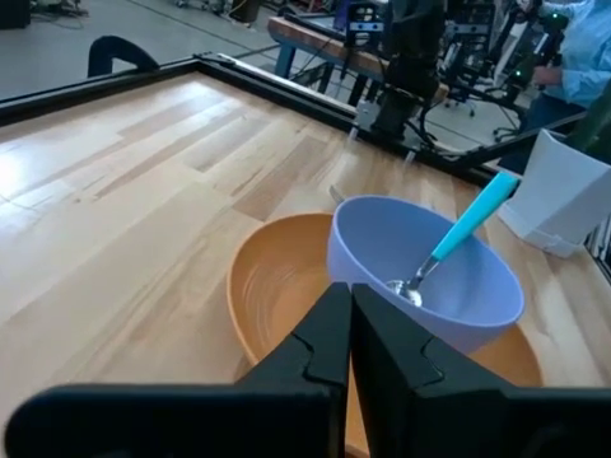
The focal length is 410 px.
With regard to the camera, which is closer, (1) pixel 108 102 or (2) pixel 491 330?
(2) pixel 491 330

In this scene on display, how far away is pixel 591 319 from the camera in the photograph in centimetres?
45.4

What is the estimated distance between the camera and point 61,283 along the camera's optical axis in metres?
0.273

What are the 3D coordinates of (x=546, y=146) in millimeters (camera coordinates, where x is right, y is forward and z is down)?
(333, 555, -113)

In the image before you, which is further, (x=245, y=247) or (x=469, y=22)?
(x=469, y=22)

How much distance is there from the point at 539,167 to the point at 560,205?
0.209ft

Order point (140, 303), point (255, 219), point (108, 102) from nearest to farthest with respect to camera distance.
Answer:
point (140, 303), point (255, 219), point (108, 102)

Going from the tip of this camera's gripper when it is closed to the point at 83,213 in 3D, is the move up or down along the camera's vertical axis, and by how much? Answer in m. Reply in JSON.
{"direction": "up", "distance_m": 0.033}

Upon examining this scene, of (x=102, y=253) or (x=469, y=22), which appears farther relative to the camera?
(x=469, y=22)

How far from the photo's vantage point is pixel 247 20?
457.9 centimetres

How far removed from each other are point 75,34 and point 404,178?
11.514 feet

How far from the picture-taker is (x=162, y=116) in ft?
1.707

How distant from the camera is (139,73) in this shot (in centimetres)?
61.2

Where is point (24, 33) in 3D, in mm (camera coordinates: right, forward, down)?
(-1972, 2946, -1374)

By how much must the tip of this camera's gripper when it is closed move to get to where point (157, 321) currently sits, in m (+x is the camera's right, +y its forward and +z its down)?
(-0.110, 0.160, 0.040)

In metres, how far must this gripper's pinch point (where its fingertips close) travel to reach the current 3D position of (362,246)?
0.240

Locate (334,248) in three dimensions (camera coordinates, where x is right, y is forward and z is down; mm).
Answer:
(20, 279, 13)

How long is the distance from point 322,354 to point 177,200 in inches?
13.47

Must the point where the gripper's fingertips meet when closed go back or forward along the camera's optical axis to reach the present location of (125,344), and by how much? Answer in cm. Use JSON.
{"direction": "forward", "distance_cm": 14.1}

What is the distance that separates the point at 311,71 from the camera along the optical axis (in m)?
2.192

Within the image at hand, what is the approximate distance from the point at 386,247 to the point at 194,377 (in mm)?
191

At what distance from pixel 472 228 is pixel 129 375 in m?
0.277

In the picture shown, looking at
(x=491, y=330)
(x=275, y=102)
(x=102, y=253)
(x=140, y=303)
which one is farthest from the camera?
(x=275, y=102)

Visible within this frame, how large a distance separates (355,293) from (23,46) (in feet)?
11.487

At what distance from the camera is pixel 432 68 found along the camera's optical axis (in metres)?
0.634

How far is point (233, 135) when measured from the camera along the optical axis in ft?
1.769

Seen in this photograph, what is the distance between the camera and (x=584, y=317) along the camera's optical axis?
0.455 metres
